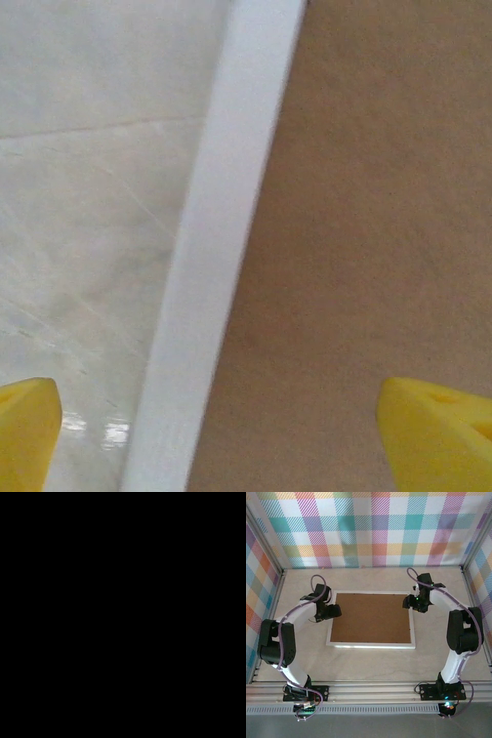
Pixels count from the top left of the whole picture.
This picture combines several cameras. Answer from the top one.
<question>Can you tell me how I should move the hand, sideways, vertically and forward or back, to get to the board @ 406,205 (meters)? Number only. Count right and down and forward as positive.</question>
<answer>[0.073, -0.019, 0.078]</answer>
